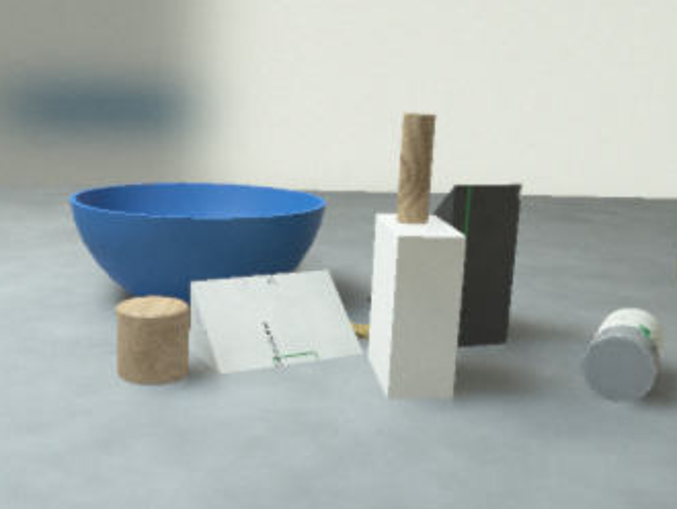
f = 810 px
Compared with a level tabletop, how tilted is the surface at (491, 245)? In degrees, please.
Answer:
approx. 90°
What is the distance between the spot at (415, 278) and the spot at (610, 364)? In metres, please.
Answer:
approx. 0.11 metres
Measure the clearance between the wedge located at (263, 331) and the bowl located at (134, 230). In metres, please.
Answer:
approx. 0.03 metres
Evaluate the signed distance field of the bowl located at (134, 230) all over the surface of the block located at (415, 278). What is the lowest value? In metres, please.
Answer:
approx. 0.07 metres
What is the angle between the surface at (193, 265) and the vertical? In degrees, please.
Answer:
approx. 27°
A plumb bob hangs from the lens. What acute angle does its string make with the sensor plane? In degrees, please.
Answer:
approx. 12°
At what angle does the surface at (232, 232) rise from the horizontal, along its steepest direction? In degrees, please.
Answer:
approx. 79°
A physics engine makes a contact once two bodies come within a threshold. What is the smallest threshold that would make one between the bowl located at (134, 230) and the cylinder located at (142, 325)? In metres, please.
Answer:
approx. 0.06 metres
